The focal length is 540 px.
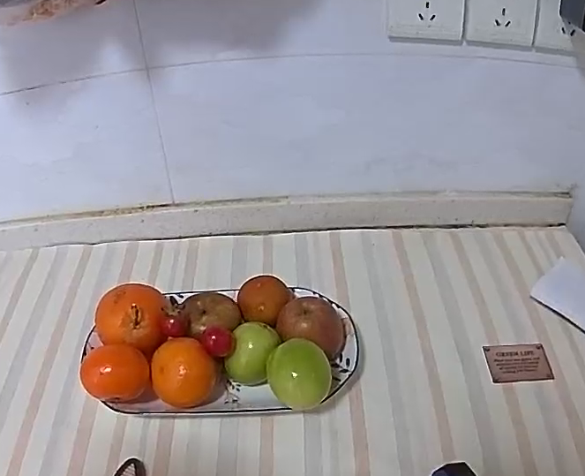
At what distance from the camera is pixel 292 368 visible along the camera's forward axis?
17.62 inches

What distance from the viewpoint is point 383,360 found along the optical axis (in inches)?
21.17

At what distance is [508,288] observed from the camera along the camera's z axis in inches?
24.36

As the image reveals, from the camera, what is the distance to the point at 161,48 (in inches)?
21.86

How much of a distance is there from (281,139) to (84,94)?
234 mm

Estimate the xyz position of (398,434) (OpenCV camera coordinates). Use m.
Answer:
(0.100, 0.174, 0.468)

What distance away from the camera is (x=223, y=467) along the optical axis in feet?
1.45

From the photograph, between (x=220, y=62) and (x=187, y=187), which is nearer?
(x=220, y=62)

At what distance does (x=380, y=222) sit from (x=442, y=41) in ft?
0.82

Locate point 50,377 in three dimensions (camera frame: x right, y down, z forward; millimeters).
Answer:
(-253, 144, 521)

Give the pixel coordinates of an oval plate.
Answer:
(340, 370)

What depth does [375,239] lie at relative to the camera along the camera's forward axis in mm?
691

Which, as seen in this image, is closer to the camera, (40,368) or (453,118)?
(40,368)

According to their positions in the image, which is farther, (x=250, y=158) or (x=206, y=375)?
(x=250, y=158)

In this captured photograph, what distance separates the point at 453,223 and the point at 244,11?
37.9 cm

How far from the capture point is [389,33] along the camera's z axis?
0.56 metres

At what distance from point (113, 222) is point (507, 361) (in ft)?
1.65

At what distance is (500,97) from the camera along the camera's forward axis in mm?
612

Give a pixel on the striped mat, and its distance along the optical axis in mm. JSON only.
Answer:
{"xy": [472, 430], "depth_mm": 469}
